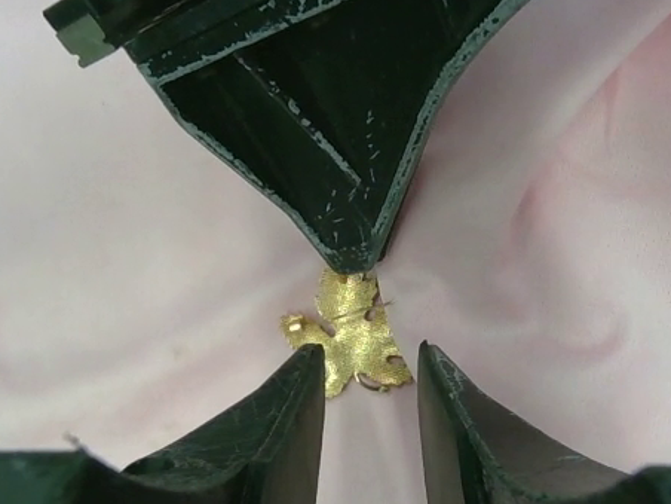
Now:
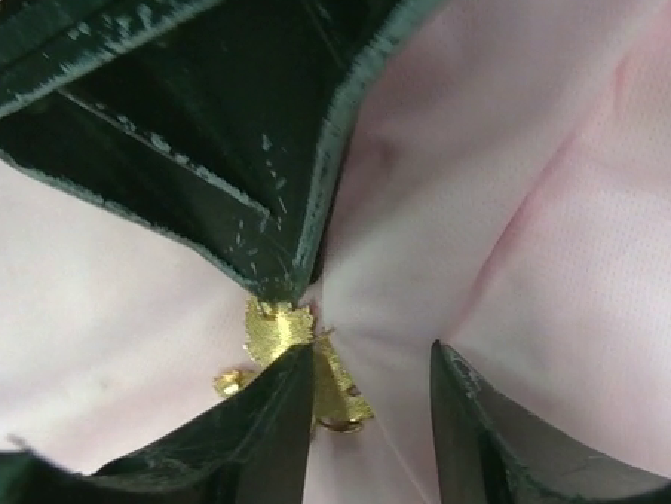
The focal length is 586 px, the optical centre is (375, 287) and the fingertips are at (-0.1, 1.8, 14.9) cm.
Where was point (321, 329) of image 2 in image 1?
[380, 301]
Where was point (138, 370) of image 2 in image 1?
[209, 339]
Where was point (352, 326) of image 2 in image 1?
[403, 299]
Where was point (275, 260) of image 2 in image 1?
[356, 230]
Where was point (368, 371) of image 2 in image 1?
[410, 340]
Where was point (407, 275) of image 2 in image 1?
[450, 257]
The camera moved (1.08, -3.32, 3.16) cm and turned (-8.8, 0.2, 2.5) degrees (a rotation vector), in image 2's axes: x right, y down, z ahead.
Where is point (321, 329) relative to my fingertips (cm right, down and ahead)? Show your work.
Match in image 1: (380, 301)
Lens distortion: small
Corrected for the turn = (380, 301) rotated by (8.8, -0.2, -2.5) degrees = (377, 210)
Parallax in y = 210 - 329 = -119 px
Pixels from centre = 210 - 287 = -77 px
Depth = (focal length * move down - pixels from centre * move ahead) / parallax = (586 * (-3.32) - (-77) * 3.16) / (-119) = (-1945.52 - (-243.32)) / (-119) = -1702.2 / (-119) = 14.3 cm
Right of the camera = (x - centre x) * depth / focal length = (321 - 375) * 14.3 / 586 = -1.3 cm
Down from the camera = (y - centre y) * depth / focal length = (329 - 287) * 14.3 / 586 = 1.0 cm
From the fingertips = (right, down, depth) - fingertips = (-1.3, 1.0, 14.3) - (-0.1, 1.8, 14.9) = (-1.2, -0.8, -0.6) cm
Would the fingertips close on that exact spot? yes
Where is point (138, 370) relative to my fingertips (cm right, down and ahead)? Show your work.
Match in image 1: (209, 339)
Lens distortion: small
Corrected for the turn = (209, 339) rotated by (8.8, -0.2, -2.5) degrees = (208, 256)
Parallax in y = 256 - 370 = -114 px
Pixels from centre = 256 - 287 = -31 px
Depth = (focal length * move down - pixels from centre * move ahead) / parallax = (586 * (-3.32) - (-31) * 3.16) / (-114) = (-1945.52 - (-97.96)) / (-114) = -1847.56 / (-114) = 16.2 cm
Right of the camera = (x - centre x) * depth / focal length = (138 - 375) * 16.2 / 586 = -6.6 cm
Down from the camera = (y - centre y) * depth / focal length = (370 - 287) * 16.2 / 586 = 2.3 cm
From the fingertips = (right, down, depth) - fingertips = (-6.6, 2.3, 16.2) - (-0.1, 1.8, 14.9) = (-6.5, 0.5, 1.3) cm
Would the fingertips close on that exact spot? no
